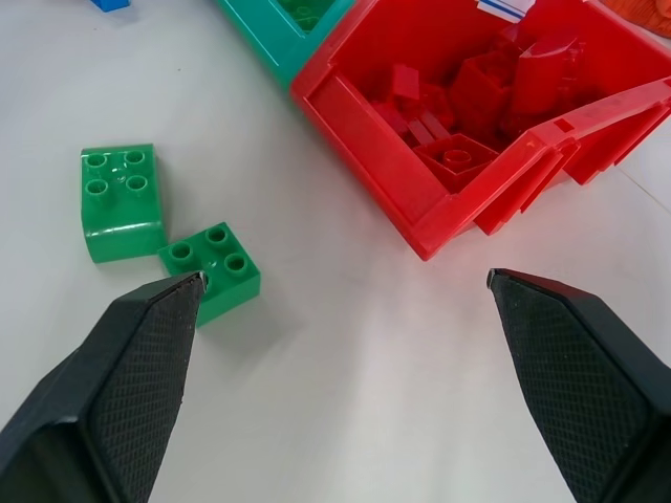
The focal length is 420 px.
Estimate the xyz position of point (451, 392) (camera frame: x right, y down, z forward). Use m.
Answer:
(0.054, 0.063, 0.183)

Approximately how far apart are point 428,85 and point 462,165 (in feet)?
0.276

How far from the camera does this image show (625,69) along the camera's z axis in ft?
0.780

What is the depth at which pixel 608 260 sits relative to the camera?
0.245m

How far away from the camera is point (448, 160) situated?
211 millimetres

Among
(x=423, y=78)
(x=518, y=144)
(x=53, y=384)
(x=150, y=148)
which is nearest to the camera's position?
(x=53, y=384)

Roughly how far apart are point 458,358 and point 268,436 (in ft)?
0.302

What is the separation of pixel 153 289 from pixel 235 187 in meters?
0.146

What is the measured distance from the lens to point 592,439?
0.212 ft

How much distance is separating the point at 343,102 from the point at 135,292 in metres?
0.163

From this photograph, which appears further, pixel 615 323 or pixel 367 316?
pixel 367 316

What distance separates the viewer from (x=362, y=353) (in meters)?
0.186

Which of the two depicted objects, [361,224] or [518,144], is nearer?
[518,144]

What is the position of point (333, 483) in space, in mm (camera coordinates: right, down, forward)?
(2, 88, 155)

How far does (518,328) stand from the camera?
0.089 meters

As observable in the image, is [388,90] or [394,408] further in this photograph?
[388,90]

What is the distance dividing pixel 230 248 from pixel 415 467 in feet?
0.389

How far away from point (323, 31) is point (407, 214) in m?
0.110

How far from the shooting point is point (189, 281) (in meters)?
0.094

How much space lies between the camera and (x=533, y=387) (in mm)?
82

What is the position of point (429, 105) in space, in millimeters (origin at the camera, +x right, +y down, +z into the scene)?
(62, -91, 256)

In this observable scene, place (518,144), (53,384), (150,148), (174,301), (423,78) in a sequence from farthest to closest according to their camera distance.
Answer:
(423,78) > (150,148) > (518,144) > (174,301) > (53,384)

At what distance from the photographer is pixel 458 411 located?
0.179 metres
